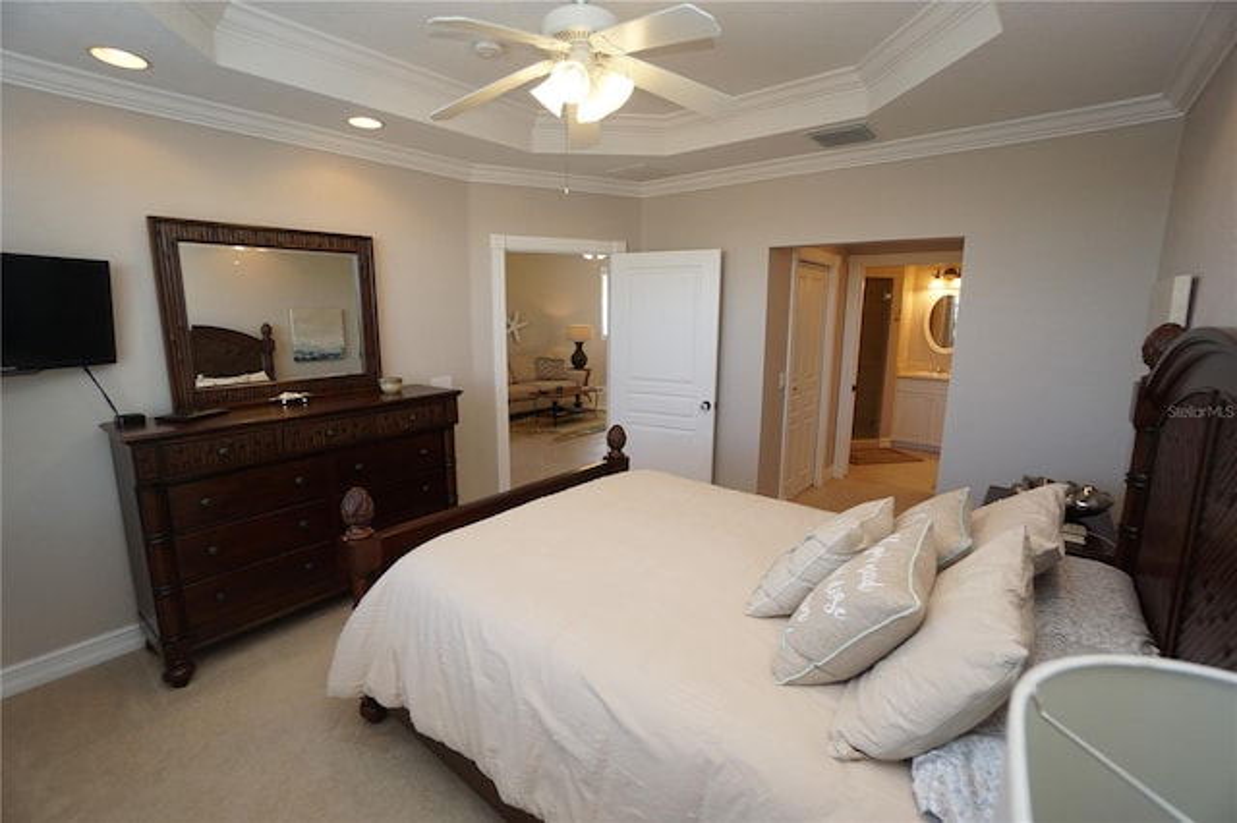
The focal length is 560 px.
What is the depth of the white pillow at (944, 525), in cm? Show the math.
Edge pixels: (941, 493), (941, 568)
True span ≈ 21.2 cm
Span in pixels = 568 − 493 = 75 px
Distance = focal length × true span ÷ span in pixels = 560 × 21.2 ÷ 75 = 158.3 cm
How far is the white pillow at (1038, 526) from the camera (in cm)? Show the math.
Edge pixels: (971, 529), (1062, 529)
True span ≈ 25.6 cm
Span in pixels = 1062 − 971 = 91 px
Distance = focal length × true span ÷ span in pixels = 560 × 25.6 ÷ 91 = 157.5 cm
